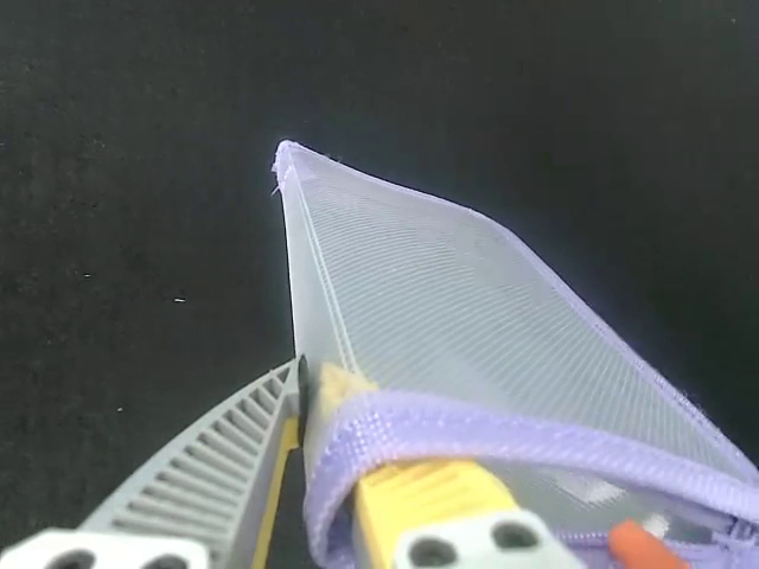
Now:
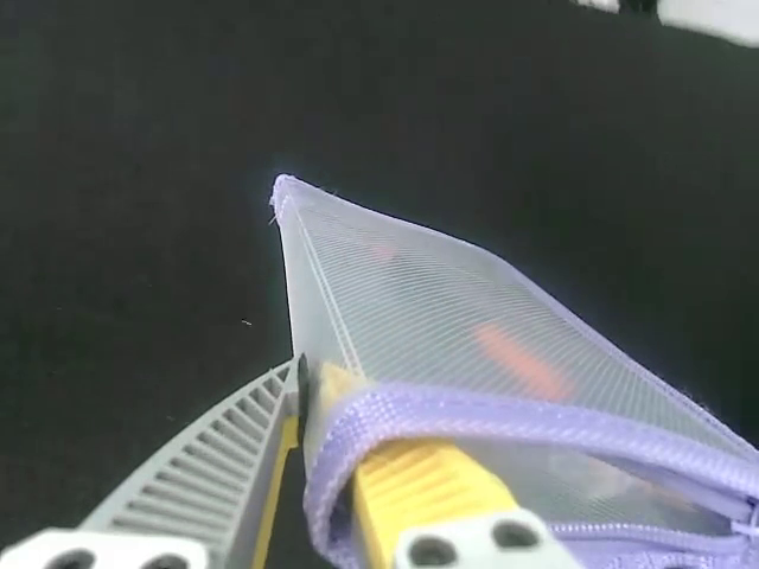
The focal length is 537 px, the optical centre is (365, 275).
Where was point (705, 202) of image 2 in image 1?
[660, 126]
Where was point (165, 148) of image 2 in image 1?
[75, 127]
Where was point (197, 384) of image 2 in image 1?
[139, 371]
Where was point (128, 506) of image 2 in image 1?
on the gripper
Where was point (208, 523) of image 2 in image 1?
on the gripper
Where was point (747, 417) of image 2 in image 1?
[720, 346]
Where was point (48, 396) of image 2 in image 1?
out of view
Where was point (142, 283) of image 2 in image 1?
[68, 273]
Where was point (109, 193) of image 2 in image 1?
[22, 182]
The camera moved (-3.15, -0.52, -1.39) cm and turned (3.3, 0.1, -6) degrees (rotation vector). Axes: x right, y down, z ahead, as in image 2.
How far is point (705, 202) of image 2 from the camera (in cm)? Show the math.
Match in image 1: (660, 126)
Lens distortion: small
Without the rotation = (660, 126) rotated by (-3.3, -0.1, 6) degrees = (667, 190)
Parallax in x = 667 - 705 = -38 px
Pixels from centre = 667 - 365 = 302 px
Depth = (focal length * move right - pixels from centre * move ahead) / parallax = (537 * (-3.15) - 302 * (-1.39)) / (-38) = (-1691.55 - (-419.78)) / (-38) = -1271.77 / (-38) = 33.5 cm
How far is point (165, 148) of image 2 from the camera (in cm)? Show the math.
Match in image 1: (75, 127)
Lens distortion: small
Without the rotation = (75, 127) rotated by (-3.3, -0.1, 6) degrees = (94, 131)
Parallax in x = 94 - 165 = -71 px
Pixels from centre = 94 - 365 = -271 px
Depth = (focal length * move right - pixels from centre * move ahead) / parallax = (537 * (-3.15) - (-271) * (-1.39)) / (-71) = (-1691.55 - 376.69) / (-71) = -2068.24 / (-71) = 29.1 cm
